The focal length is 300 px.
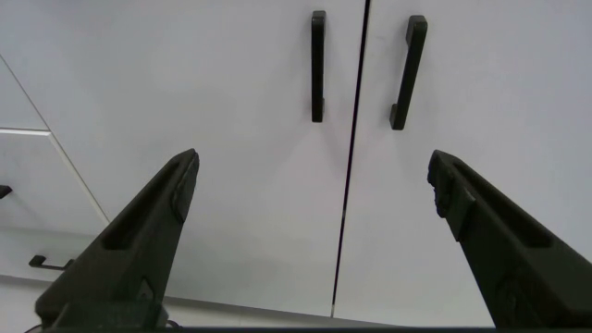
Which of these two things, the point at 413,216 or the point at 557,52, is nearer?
the point at 557,52

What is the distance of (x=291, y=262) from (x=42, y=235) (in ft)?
1.67

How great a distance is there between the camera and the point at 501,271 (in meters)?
0.08

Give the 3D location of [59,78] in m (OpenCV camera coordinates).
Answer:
(-0.269, -0.102, 0.341)

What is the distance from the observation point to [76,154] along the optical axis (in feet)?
1.38

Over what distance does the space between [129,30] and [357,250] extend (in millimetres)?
404

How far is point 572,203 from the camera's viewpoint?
0.35 m

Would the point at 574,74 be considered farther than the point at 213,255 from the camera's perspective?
No

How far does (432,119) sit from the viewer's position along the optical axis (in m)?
0.31

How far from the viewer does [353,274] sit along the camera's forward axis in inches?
19.53

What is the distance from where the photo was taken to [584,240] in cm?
38.2

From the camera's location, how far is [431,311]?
1.728 feet

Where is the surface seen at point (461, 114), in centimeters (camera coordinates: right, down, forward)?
(17.1, -5.4, 30.6)

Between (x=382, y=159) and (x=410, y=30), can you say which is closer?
(x=410, y=30)

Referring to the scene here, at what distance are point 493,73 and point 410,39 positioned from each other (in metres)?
0.09

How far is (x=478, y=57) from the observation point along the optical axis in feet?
0.88

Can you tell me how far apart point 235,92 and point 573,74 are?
320 mm
